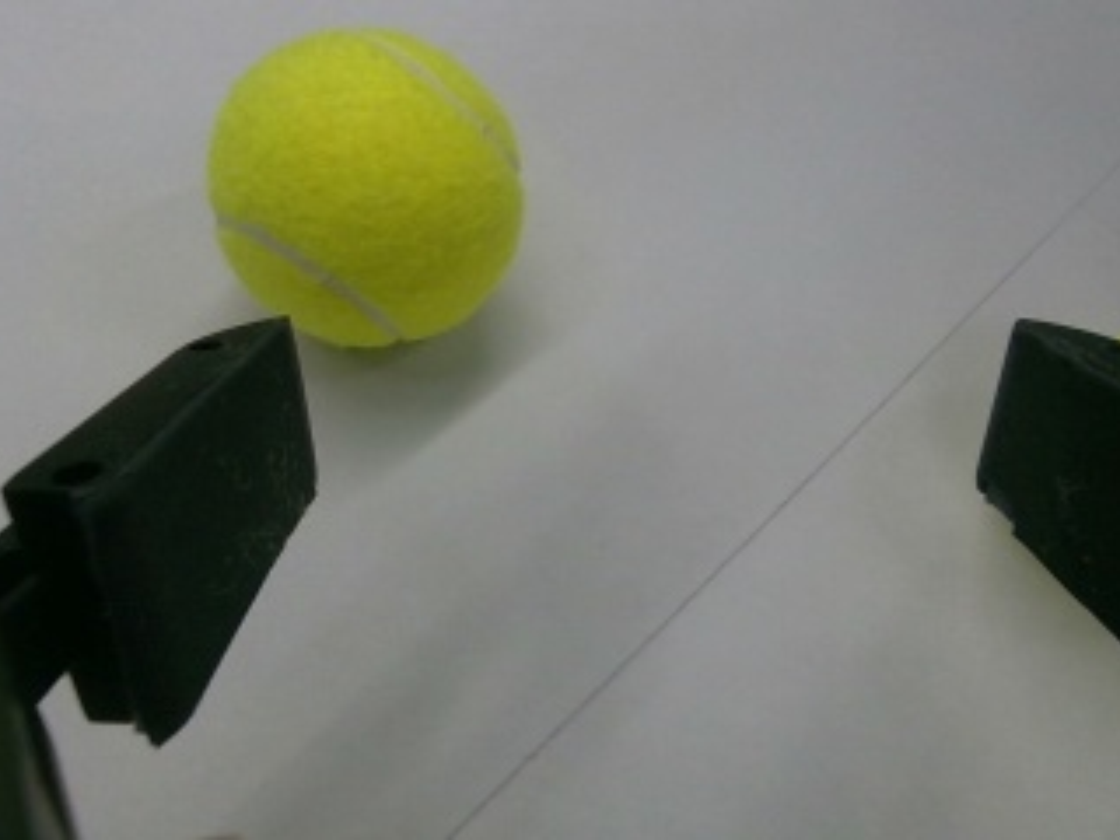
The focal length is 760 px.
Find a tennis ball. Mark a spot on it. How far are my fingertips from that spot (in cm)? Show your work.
Where the fingertips would meet: at (632, 387), depth ≈ 10.8 cm
Tennis ball: at (365, 159), depth ≈ 13.5 cm
Ahead = object depth - fingertip depth = 13.5 - 10.8 = 2.7 cm
Right of the fingertips ≈ -4.6 cm
Down from the fingertips ≈ -4.2 cm
Distance = √(ahead² + right² + down²) = √(2.7² + (-4.6)² + (-4.2)²) = 6.8 cm
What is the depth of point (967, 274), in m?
0.23
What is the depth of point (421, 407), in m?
0.18
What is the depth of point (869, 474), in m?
0.19
